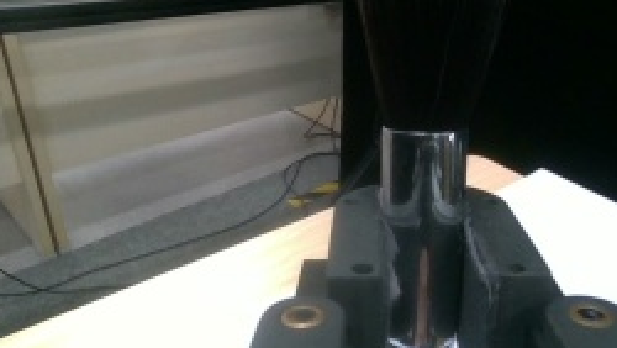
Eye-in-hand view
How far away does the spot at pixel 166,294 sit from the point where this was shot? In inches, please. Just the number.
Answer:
17.8
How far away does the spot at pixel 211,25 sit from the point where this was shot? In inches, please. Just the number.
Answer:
60.8
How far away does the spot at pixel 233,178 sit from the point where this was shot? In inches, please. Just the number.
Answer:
76.0
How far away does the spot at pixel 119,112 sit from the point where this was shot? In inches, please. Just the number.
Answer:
57.8
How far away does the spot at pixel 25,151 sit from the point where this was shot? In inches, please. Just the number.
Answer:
52.8
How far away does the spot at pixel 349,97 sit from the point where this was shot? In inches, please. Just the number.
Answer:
56.7
